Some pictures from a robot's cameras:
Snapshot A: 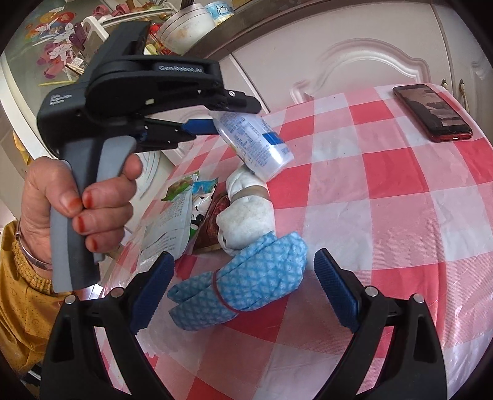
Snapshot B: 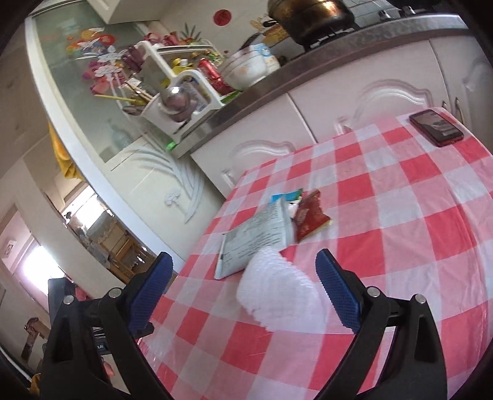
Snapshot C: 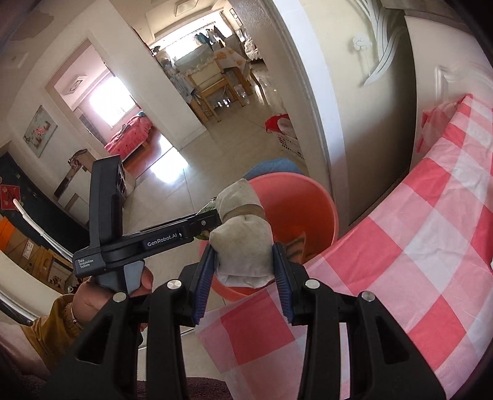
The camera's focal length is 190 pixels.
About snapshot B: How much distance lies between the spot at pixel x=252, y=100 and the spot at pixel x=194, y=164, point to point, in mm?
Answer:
about 421 millimetres
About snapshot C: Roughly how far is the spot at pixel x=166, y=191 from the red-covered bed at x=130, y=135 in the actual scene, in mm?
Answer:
about 2293 millimetres
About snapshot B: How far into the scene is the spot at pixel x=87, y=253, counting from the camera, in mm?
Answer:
about 1631 millimetres
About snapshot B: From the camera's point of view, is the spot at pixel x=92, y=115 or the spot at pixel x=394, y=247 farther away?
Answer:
the spot at pixel x=92, y=115
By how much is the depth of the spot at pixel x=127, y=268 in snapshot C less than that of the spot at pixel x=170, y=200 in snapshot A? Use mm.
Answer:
130 millimetres
